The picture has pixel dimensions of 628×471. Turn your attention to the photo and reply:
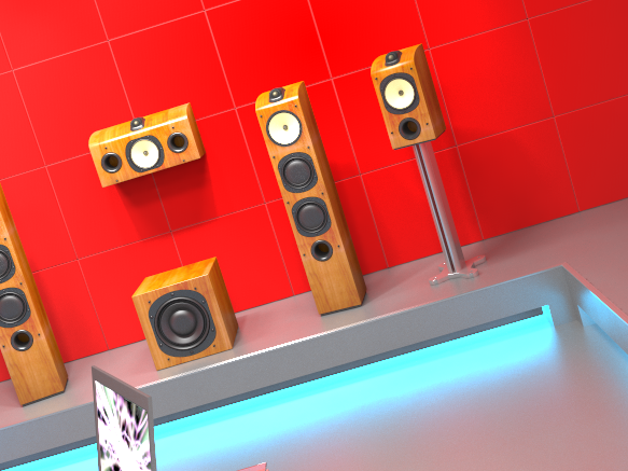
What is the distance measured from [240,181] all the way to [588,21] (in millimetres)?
1884

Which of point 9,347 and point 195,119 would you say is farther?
point 195,119

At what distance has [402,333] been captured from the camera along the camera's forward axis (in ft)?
13.5

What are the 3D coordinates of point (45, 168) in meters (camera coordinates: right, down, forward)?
(-1.35, -0.34, 4.77)

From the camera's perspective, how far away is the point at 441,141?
4.74 m

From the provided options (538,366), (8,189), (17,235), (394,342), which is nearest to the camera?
(538,366)

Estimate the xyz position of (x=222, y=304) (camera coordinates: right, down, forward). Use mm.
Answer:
(-418, 313, 4379)

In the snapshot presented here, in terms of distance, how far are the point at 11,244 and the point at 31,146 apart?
0.66 meters

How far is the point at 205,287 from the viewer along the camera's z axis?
14.0 feet

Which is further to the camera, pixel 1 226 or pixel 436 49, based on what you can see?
pixel 436 49

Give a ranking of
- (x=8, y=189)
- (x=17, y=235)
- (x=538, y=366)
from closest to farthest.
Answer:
(x=538, y=366), (x=17, y=235), (x=8, y=189)

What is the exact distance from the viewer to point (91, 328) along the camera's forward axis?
4.94 m

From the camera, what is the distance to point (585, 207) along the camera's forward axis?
4805 millimetres

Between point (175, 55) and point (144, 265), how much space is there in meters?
1.07

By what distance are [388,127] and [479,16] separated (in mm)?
862

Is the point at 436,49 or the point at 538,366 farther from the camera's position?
the point at 436,49

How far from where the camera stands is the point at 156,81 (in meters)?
4.68

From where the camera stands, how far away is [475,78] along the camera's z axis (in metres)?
4.68

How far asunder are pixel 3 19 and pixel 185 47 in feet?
2.96

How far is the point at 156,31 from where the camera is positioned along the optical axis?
464 cm

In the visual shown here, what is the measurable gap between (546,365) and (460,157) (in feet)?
4.49

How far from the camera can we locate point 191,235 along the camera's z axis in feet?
15.9

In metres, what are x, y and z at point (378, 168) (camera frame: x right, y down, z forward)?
(0.32, -0.33, 4.77)
